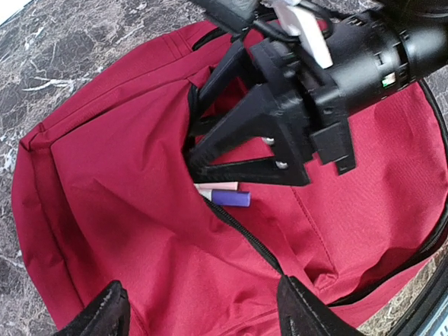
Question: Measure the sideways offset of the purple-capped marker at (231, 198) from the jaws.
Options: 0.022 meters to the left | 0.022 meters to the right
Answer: 0.022 meters to the right

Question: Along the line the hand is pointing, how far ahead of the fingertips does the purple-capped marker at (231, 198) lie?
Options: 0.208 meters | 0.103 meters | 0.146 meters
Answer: 0.103 meters

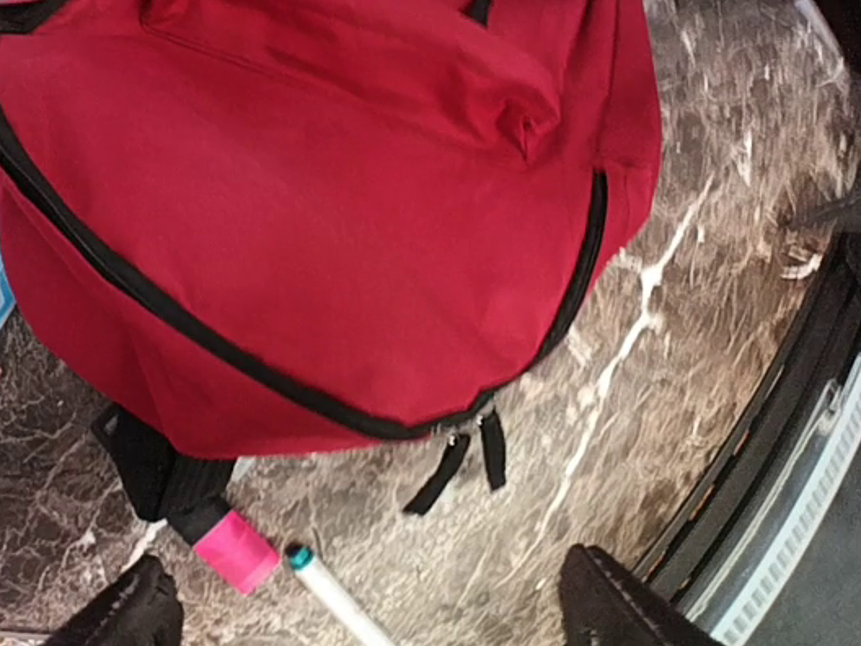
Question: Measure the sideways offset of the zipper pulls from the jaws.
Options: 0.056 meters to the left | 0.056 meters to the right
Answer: 0.056 meters to the right

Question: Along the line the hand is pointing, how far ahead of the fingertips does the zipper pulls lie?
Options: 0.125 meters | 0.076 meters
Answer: 0.125 meters

